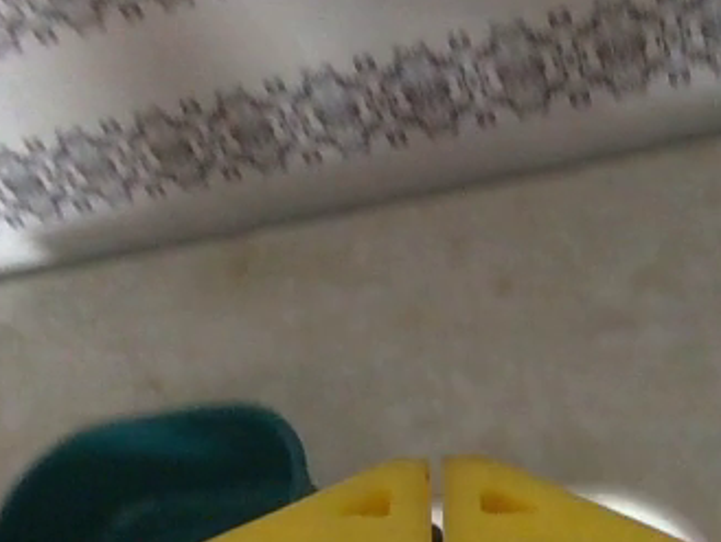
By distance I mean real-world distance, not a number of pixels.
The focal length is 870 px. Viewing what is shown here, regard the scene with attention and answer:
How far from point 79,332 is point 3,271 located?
0.411 ft

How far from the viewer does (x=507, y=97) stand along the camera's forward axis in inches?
20.36

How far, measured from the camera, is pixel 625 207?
49.7 centimetres

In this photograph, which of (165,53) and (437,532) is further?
(165,53)

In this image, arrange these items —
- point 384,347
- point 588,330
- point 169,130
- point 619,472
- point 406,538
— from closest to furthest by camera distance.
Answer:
point 406,538, point 619,472, point 588,330, point 384,347, point 169,130

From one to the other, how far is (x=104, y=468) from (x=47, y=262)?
0.851 feet

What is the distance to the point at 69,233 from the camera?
654 millimetres

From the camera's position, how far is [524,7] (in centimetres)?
46.8

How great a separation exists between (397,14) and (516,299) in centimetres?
17.5

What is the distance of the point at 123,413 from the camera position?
542mm

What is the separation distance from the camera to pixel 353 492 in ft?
0.28

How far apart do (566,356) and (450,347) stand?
0.07 metres

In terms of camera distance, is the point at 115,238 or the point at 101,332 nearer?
the point at 101,332

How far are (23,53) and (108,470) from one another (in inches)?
10.11

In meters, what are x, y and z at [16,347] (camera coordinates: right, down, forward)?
(-0.237, 0.052, 0.621)

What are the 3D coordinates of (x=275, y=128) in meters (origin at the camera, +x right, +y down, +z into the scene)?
(-0.055, -0.092, 0.557)

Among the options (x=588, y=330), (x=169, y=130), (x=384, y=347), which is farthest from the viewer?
(x=169, y=130)

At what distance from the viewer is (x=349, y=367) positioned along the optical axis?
1.642 ft

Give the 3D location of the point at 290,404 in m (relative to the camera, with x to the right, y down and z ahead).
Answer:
(-0.039, 0.074, 0.499)

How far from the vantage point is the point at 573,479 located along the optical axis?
408 millimetres

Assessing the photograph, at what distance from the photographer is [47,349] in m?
0.61

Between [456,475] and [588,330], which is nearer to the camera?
[456,475]

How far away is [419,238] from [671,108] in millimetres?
175
